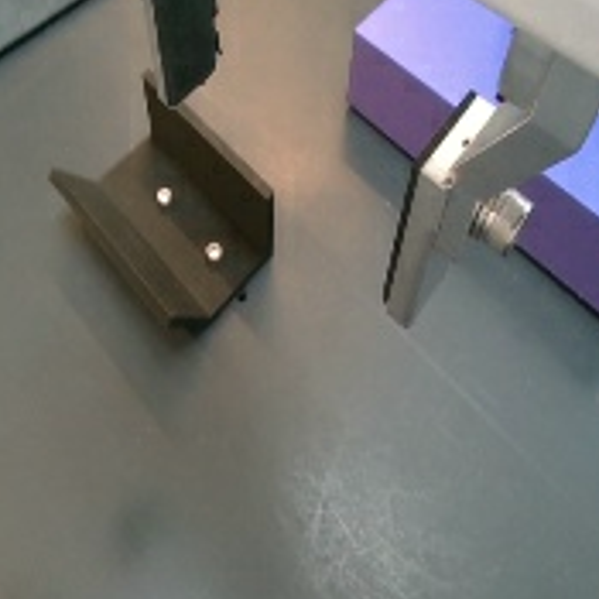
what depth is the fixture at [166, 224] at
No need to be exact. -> 355mm
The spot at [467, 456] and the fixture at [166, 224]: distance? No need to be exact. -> 217mm
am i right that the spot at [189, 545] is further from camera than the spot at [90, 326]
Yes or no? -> No
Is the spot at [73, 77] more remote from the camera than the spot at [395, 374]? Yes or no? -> Yes
